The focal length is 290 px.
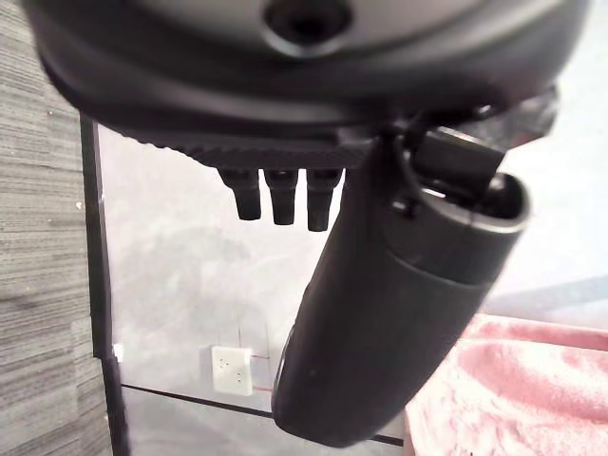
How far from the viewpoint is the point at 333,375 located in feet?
0.234

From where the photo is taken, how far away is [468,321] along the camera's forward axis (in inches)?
2.52

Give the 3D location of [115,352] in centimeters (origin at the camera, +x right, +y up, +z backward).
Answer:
(-45.7, -28.0, -68.8)

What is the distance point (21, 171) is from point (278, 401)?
2.547 feet

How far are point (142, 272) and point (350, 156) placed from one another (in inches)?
26.74

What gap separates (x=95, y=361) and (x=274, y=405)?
31.61 inches

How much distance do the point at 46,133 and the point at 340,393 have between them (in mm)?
844

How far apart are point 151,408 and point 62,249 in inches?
16.29

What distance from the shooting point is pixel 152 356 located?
638 millimetres

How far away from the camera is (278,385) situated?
9.2cm

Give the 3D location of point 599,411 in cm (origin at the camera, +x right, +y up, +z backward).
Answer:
(29.1, -17.3, -27.4)

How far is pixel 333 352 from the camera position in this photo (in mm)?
69

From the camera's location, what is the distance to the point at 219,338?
0.555 meters

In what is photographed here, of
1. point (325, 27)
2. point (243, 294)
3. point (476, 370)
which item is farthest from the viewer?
point (243, 294)

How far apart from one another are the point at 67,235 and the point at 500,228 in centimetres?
83.1

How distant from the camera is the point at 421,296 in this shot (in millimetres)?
57

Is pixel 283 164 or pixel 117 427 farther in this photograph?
pixel 117 427

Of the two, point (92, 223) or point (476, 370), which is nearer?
point (476, 370)

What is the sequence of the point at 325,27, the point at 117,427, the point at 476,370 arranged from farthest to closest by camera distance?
the point at 117,427 > the point at 476,370 > the point at 325,27

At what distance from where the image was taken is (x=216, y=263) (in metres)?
0.544

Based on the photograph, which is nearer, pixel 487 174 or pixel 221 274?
pixel 487 174

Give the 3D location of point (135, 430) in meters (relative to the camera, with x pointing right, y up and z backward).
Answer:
(-0.408, -0.467, -0.685)

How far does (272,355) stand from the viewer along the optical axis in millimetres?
512
